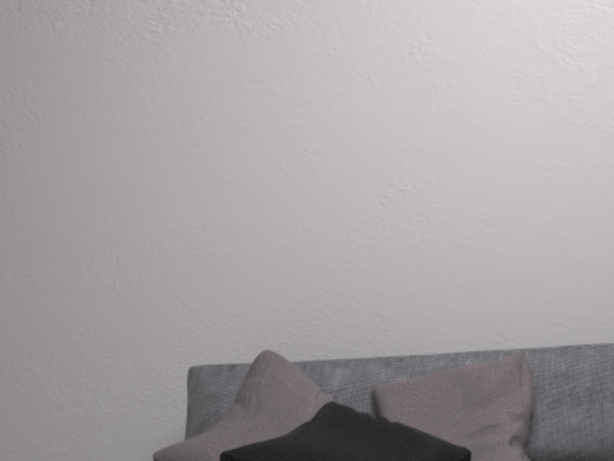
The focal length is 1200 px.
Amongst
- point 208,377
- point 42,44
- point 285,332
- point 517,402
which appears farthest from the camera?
point 42,44

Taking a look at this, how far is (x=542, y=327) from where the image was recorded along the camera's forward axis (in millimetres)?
3193

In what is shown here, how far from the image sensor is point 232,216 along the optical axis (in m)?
3.48

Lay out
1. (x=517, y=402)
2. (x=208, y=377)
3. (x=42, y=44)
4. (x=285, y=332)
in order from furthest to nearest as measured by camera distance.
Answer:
(x=42, y=44)
(x=285, y=332)
(x=208, y=377)
(x=517, y=402)

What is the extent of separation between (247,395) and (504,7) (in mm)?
1260

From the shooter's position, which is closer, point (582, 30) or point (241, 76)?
point (582, 30)

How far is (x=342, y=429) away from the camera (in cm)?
266

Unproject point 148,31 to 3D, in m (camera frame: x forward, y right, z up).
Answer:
(3.59, -0.45, 0.58)

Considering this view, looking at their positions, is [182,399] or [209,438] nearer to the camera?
[209,438]

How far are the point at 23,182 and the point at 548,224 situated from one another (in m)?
1.56

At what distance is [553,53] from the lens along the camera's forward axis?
322 cm

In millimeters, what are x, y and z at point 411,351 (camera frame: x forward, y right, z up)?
(3303, 288, -335)

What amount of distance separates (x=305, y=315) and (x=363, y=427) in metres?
0.78

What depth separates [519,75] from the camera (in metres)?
3.24

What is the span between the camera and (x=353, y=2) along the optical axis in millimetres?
3402

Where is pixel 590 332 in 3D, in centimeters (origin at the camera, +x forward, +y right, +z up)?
(315, 76, -27)

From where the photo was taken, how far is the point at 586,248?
3.17 meters

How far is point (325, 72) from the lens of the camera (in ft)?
11.2

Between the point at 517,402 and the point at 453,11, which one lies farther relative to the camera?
the point at 453,11

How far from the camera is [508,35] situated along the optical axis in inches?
128

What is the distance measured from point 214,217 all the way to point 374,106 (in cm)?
56

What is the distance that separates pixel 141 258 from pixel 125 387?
0.38 m

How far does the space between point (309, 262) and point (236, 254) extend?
0.22m
